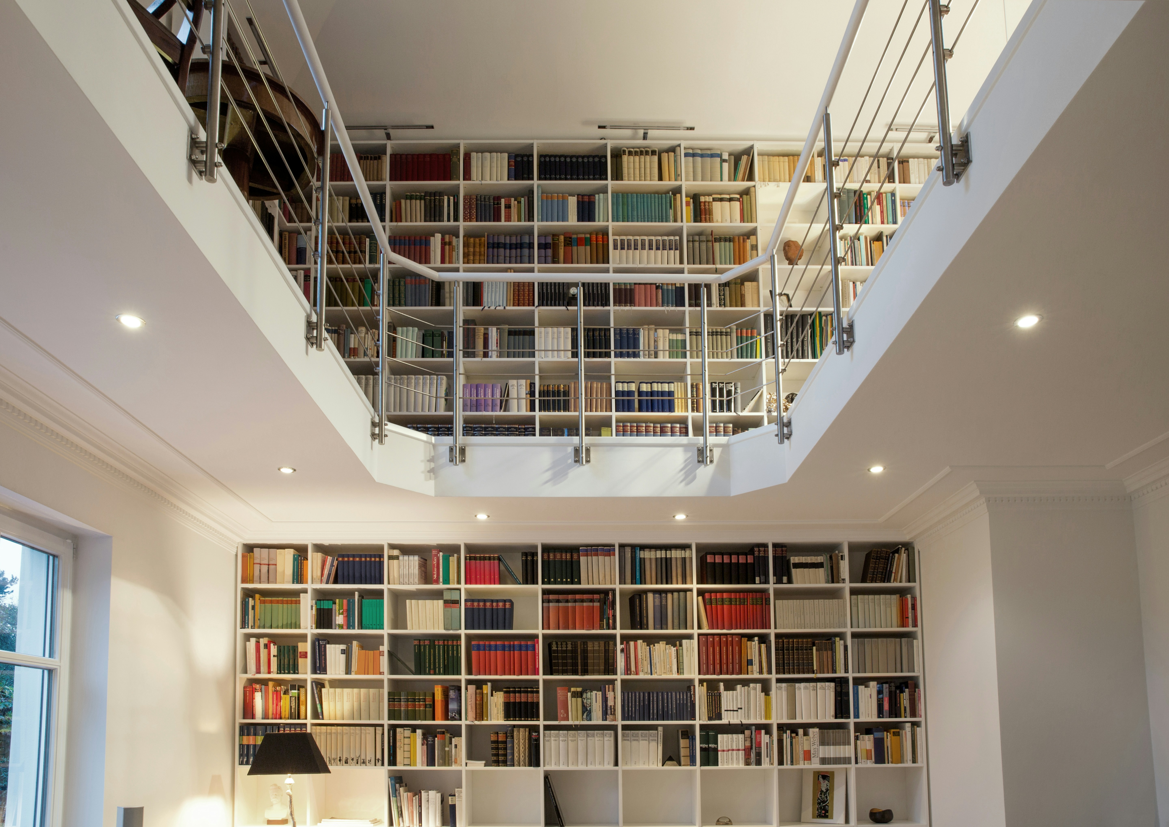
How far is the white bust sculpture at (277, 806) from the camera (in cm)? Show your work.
Edges: (276, 783), (276, 825)
Real size ≈ 23.4 cm
Apparent size = 825 − 783 = 42 px
Focal length ≈ 1010 px
Distance = focal length × real size / apparent size = 1010 × 23.4 / 42 = 562.7 cm
